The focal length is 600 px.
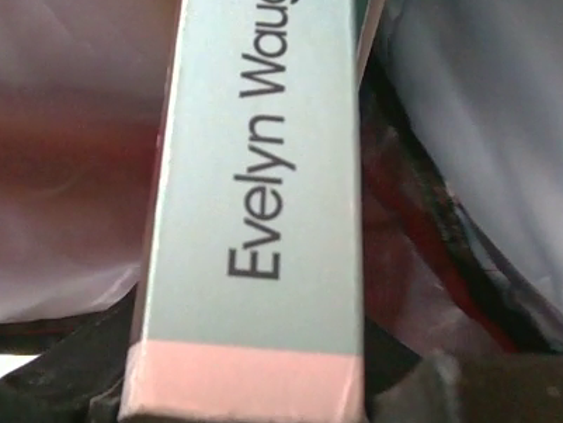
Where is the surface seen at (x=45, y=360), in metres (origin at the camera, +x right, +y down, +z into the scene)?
(-0.032, 0.020, 0.079)

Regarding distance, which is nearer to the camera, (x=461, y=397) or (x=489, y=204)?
(x=461, y=397)

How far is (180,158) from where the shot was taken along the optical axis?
73 mm

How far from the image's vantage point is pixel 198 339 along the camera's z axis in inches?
2.55

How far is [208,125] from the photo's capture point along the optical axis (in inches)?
2.98

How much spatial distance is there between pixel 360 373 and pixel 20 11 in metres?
0.18

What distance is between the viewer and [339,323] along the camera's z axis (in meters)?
0.07

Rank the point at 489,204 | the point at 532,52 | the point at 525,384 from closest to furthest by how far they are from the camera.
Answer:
1. the point at 525,384
2. the point at 532,52
3. the point at 489,204

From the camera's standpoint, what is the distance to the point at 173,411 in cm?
6.2

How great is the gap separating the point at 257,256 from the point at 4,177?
170 mm

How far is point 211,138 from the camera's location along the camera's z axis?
0.246 feet

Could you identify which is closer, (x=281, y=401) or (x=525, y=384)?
(x=525, y=384)

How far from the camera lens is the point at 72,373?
7.5cm

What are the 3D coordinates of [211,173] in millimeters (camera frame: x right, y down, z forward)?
(-9, -5, 73)

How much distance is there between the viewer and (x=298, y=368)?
0.07 metres

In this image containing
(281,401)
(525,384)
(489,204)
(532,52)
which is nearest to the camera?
(525,384)

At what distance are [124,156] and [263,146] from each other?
146 mm

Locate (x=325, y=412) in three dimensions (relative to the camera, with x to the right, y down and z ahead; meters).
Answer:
(0.004, 0.021, 0.064)

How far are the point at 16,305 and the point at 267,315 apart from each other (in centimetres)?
17.9

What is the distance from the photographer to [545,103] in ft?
0.68

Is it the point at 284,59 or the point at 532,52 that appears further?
the point at 532,52

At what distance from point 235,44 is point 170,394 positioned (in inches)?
1.82
